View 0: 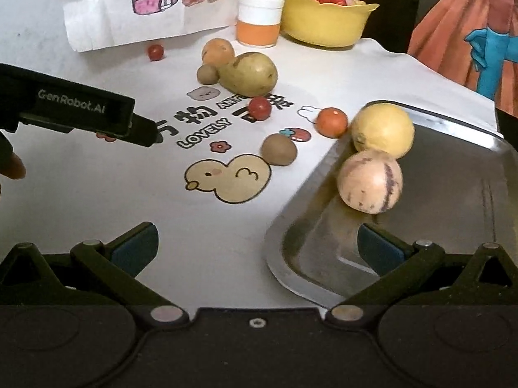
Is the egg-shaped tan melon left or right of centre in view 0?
right

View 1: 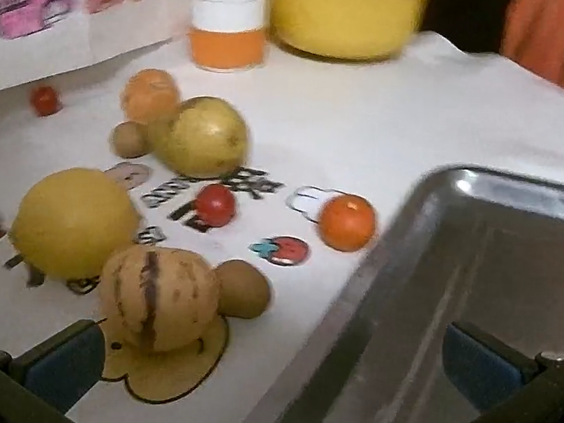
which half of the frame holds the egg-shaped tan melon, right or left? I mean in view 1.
left

